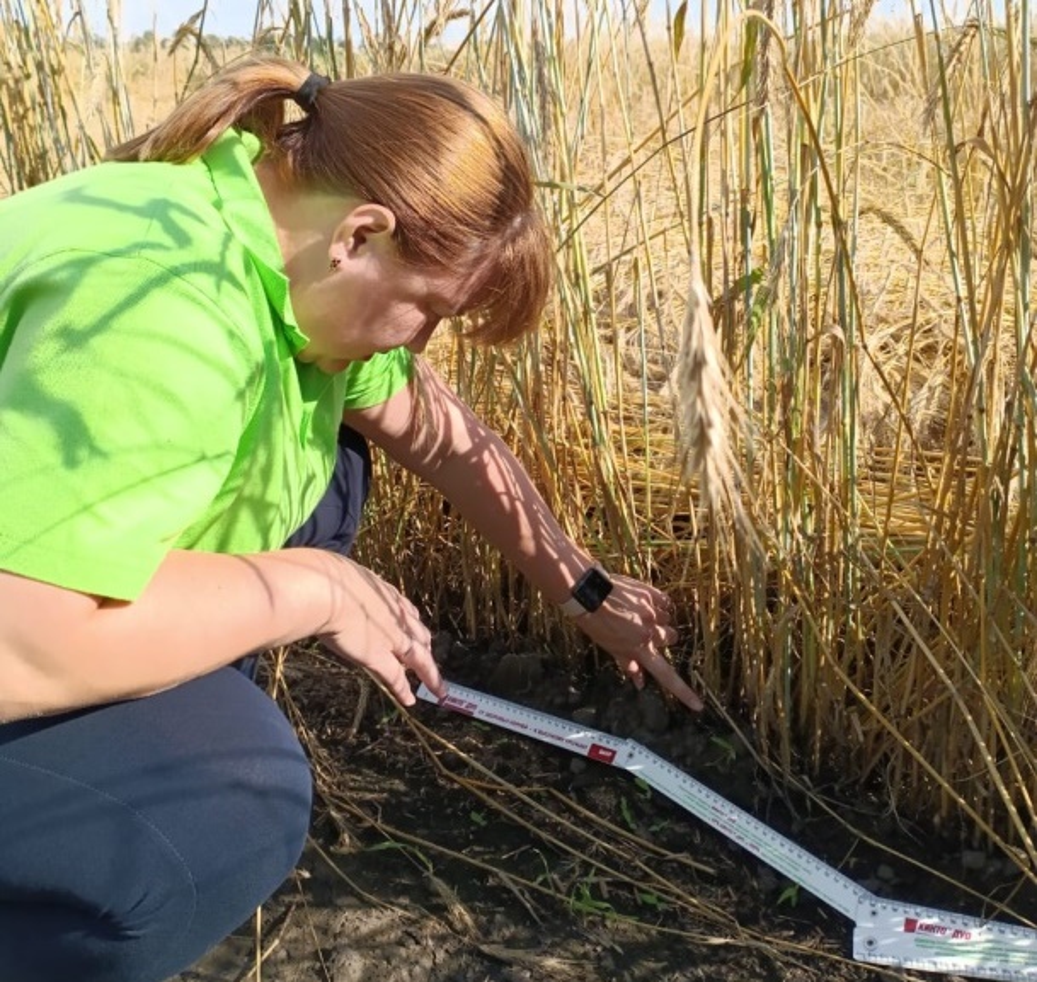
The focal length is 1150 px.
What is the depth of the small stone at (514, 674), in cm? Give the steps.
Edge pixels: (492, 673), (544, 673)
True span ≈ 7.6 cm
Span in the image = 544 - 492 = 52 px
Distance from the camera = focal length · true span / span in the image = 1150 · 7.6 / 52 = 168.1 cm
